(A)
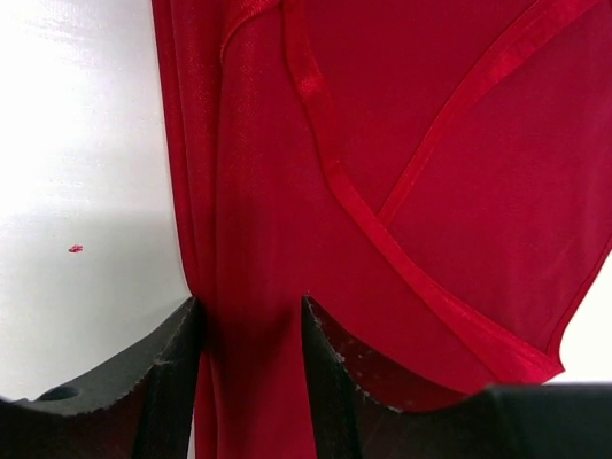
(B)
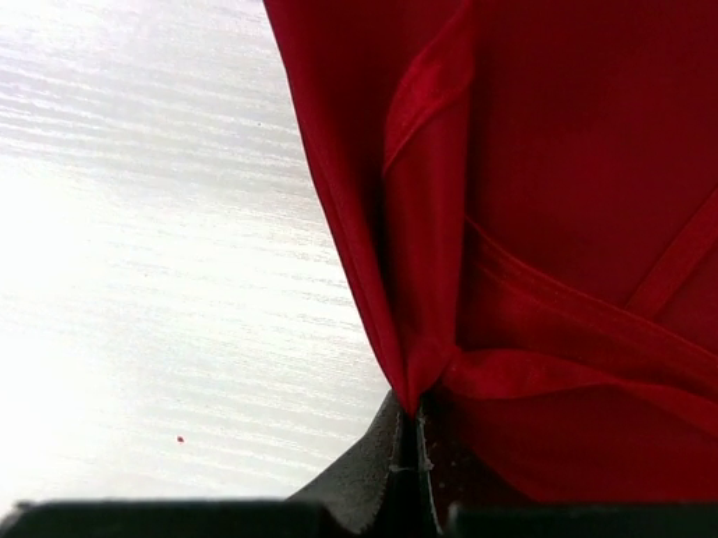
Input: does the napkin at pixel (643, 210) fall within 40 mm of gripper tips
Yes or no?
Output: no
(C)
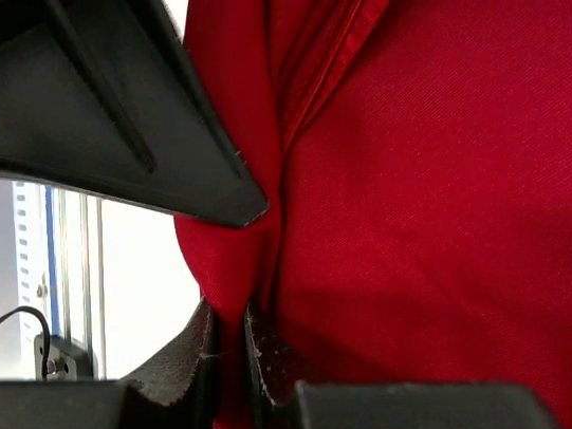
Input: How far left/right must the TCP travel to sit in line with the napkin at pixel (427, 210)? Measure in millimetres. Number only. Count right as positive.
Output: 52
